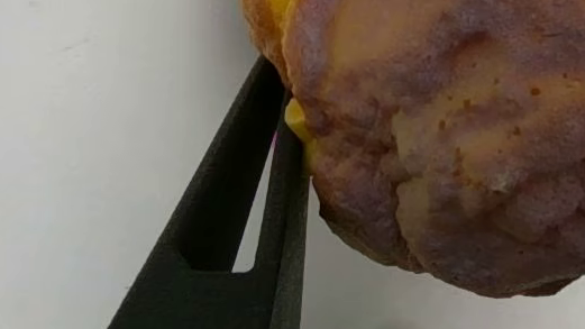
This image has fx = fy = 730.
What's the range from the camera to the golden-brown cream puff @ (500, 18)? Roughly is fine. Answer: I'd estimate 3 inches.
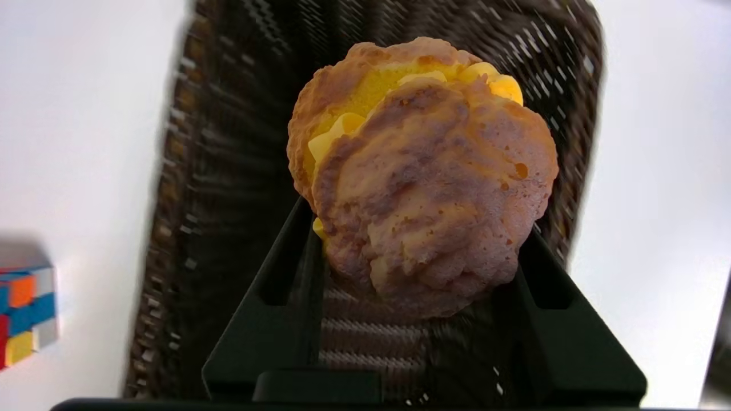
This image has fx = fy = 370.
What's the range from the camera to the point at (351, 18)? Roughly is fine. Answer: I'd estimate 9 inches.
